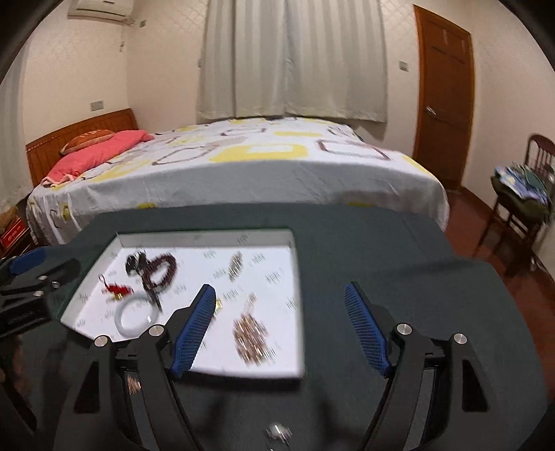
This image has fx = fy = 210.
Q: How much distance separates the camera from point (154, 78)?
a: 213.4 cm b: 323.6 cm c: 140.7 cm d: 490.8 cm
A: c: 140.7 cm
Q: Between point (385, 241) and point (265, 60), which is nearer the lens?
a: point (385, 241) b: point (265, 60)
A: a: point (385, 241)
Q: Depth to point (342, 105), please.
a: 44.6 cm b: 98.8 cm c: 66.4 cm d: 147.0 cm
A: d: 147.0 cm
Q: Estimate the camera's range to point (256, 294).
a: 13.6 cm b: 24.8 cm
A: b: 24.8 cm
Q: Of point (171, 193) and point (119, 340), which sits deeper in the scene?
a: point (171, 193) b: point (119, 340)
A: a: point (171, 193)
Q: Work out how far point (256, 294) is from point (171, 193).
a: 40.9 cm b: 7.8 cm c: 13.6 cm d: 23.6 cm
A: a: 40.9 cm
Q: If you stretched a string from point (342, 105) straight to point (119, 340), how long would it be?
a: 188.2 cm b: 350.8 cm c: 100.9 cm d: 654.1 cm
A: a: 188.2 cm
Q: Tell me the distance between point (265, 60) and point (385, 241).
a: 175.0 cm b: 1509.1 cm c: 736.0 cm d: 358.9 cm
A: a: 175.0 cm
